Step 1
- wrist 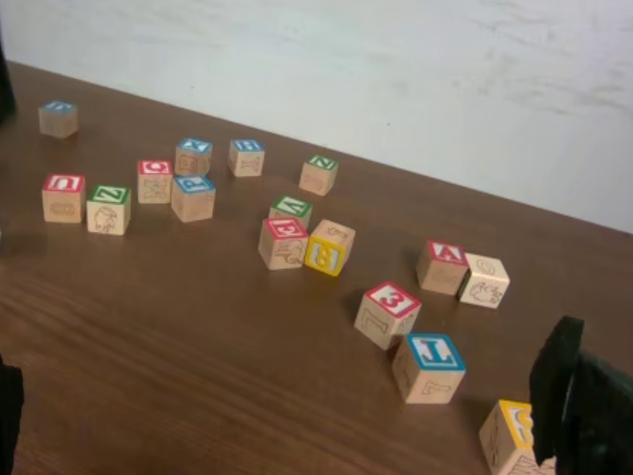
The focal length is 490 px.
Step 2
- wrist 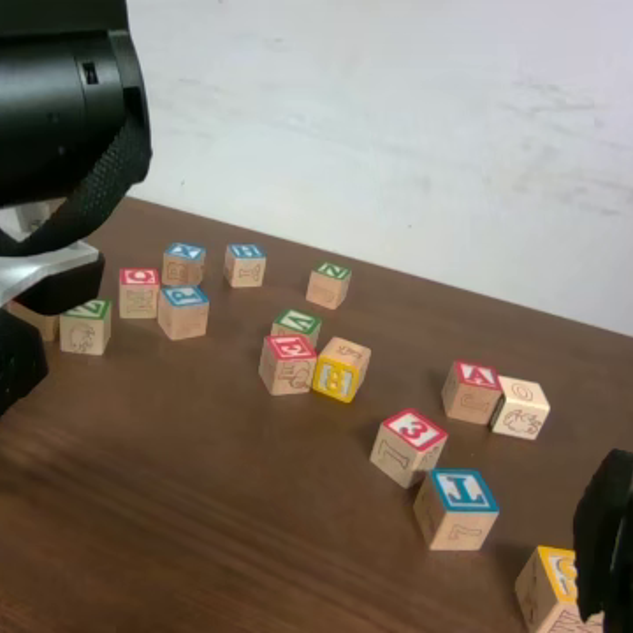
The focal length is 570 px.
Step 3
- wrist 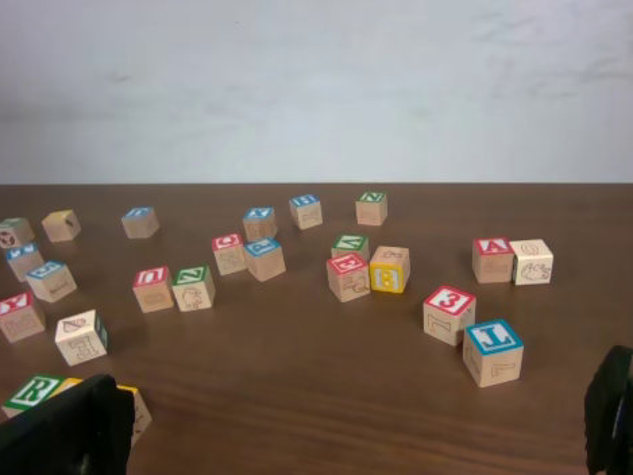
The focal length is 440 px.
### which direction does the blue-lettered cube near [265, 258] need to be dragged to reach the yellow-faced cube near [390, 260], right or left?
right

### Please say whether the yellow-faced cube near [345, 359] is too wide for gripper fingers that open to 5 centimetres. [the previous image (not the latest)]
no

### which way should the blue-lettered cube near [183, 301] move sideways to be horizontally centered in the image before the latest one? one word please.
right

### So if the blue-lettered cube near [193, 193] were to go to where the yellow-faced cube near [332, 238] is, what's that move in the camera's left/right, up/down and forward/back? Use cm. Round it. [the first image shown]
12 centimetres right, 4 centimetres down, 3 centimetres back

